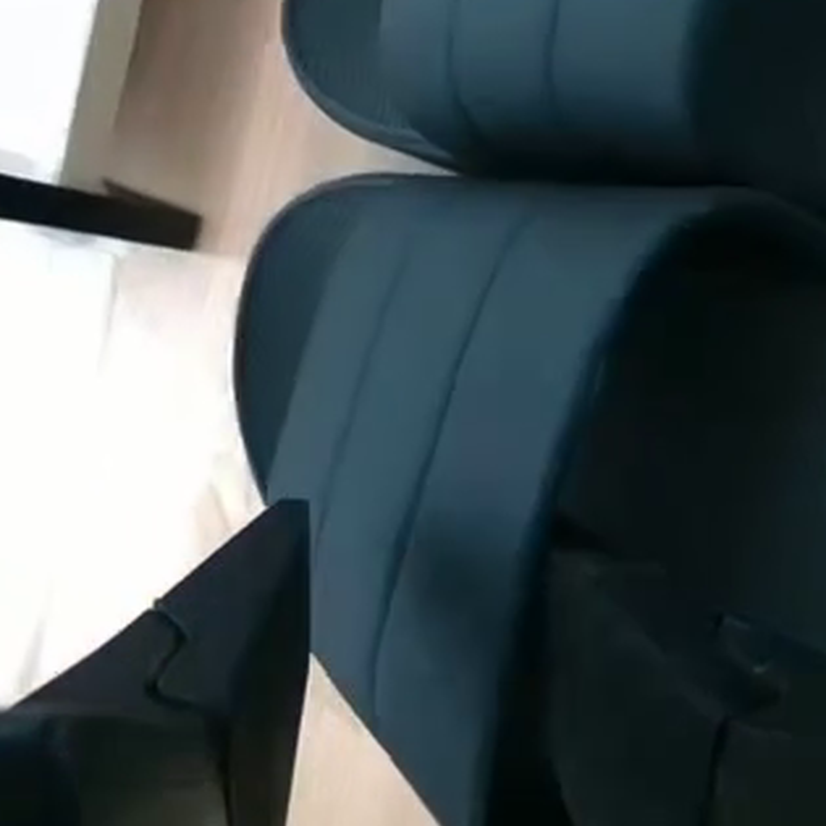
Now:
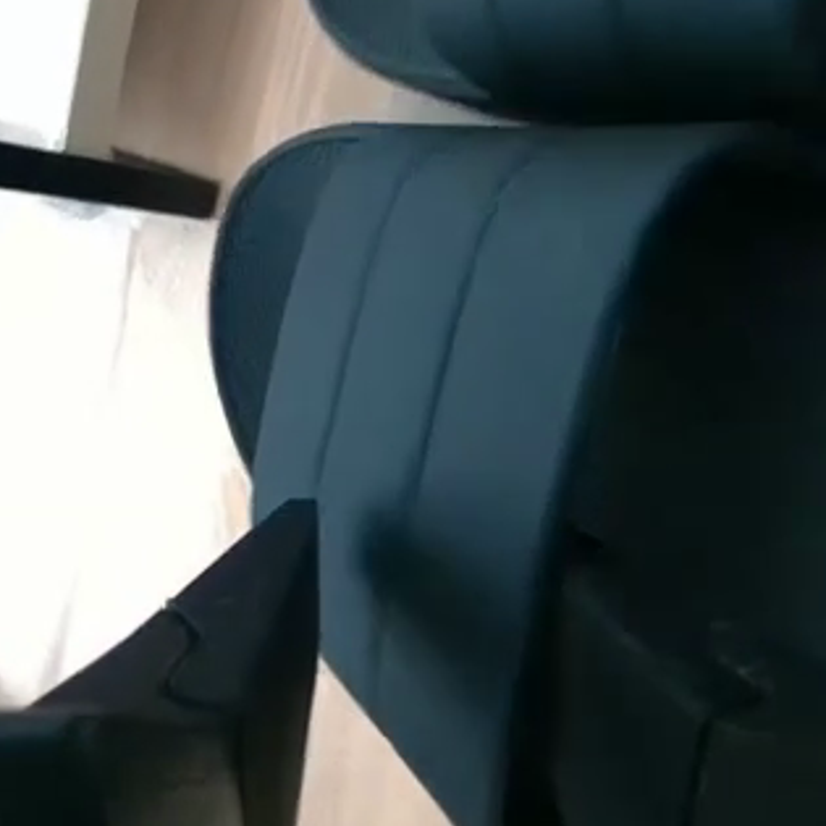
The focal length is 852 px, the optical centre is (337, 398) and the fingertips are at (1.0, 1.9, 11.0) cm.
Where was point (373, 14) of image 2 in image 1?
[347, 79]
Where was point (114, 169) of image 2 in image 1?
[103, 201]
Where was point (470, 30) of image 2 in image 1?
[429, 98]
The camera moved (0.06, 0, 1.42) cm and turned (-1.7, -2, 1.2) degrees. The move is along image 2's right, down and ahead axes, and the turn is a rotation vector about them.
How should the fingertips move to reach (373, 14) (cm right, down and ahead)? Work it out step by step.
Match in image 1: (347, 79)
Lens distortion: small
Without the rotation = (347, 79) rotated by (1.7, 2, -1.2) degrees = (370, 49)
Parallax in y = 49 - 14 = 35 px
Pixels from centre = 49 - 398 = -349 px
Depth = (focal length × move down - pixels from centre × move ahead) / parallax = (852 × 0 - (-349) × 1.42) / 35 = (0 - (-495.58)) / 35 = 495.58 / 35 = 14.2 cm
Right of the camera = (x - centre x) × depth / focal length = (373 - 337) × 14.2 / 852 = 0.6 cm
Down from the camera = (y - centre y) × depth / focal length = (14 - 398) × 14.2 / 852 = -6.4 cm
From the fingertips = (right, down, depth) - fingertips = (0.6, -6.4, 14.2) - (1.0, 1.9, 11.0) = (-0.4, -8.3, 3.2) cm
Would closing now pinch that exact spot? no
